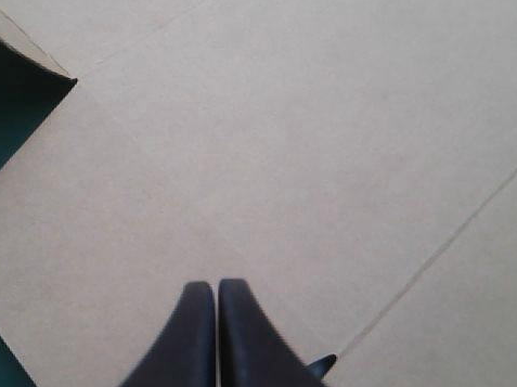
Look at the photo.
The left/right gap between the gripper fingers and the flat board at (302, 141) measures 5 centimeters right.
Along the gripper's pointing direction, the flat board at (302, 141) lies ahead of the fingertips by 17 centimeters.
